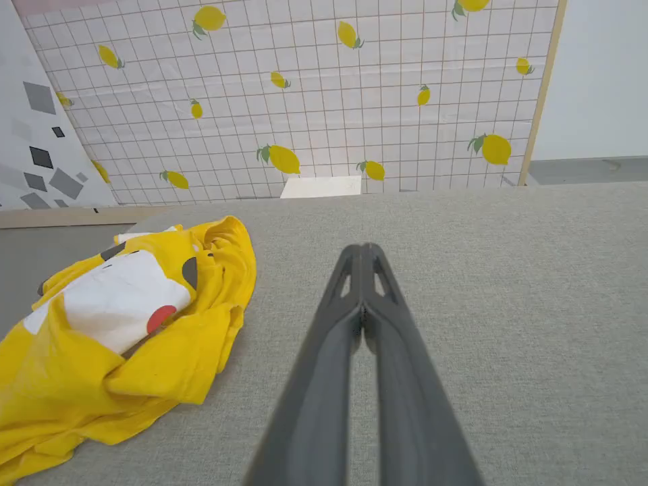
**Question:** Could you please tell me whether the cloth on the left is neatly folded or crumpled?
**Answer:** The cloth is crumpled in a loose heap.

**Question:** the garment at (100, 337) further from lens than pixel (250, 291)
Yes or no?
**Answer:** no

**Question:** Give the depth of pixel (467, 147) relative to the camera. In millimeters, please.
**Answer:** It's about 855 mm away.

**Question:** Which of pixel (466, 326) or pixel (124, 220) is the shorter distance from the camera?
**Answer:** I'd say pixel (466, 326).

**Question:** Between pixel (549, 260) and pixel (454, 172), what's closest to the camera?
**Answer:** Pixel (549, 260) is the nearer one.

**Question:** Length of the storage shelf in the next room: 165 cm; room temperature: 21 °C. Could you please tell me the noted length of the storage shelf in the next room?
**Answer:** The storage shelf in the next room is noted as 165 cm long.

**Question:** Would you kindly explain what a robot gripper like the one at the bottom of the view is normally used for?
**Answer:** It is normally used for grasping and holding objects so they can be picked up and moved.

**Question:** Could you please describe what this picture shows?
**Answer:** A dark gripper points out over a grey textured surface with a bunched-up yellow cloth with white, dark and red patches on the left, in front of a white grid-patterned backdrop decorated with yellow lemons.

